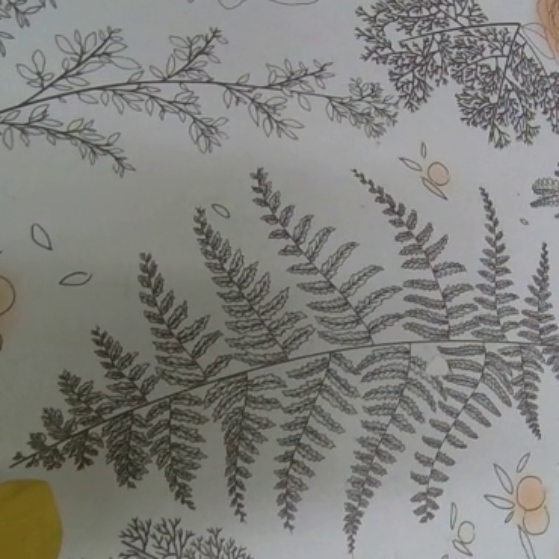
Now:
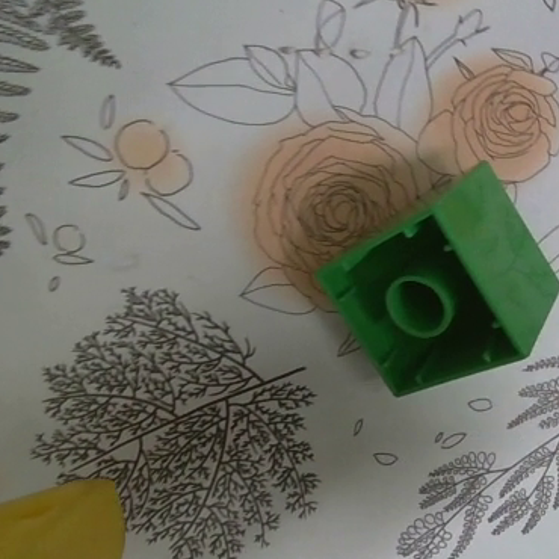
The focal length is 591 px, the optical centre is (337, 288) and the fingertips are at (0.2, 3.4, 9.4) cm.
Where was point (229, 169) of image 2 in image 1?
out of view
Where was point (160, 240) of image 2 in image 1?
out of view
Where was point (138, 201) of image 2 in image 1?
[513, 529]
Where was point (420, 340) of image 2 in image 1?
out of view
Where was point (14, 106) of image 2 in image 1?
[478, 430]
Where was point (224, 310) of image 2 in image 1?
out of view
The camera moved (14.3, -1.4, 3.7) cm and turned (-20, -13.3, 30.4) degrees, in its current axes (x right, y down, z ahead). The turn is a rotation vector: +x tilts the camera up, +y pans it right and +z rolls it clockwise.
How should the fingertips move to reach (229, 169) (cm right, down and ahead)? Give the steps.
Match in image 1: out of view, so can't triangulate
Estimated depth ≈ 12.4 cm
Right of the camera = (x − centre x) × depth / focal length = (229 − 337) × 12.4 / 591 = -2.3 cm
Down from the camera = (y − centre y) × depth / focal length = (169 − 288) × 12.4 / 591 = -2.5 cm
From the fingertips = (right, down, depth) − fingertips = (-2.3, -2.5, 12.4) − (0.2, 3.4, 9.4) = (-2.5, -5.9, 3.0) cm
Is that point where the fingertips would close? no
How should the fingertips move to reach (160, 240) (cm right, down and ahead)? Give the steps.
Match in image 1: out of view, so can't triangulate
Estimated depth ≈ 12.4 cm
Right of the camera = (x − centre x) × depth / focal length = (160 − 337) × 12.4 / 591 = -3.7 cm
Down from the camera = (y − centre y) × depth / focal length = (240 − 288) × 12.4 / 591 = -1.0 cm
From the fingertips = (right, down, depth) − fingertips = (-3.7, -1.0, 12.4) − (0.2, 3.4, 9.4) = (-3.9, -4.4, 3.0) cm
Is that point where the fingertips would close? no
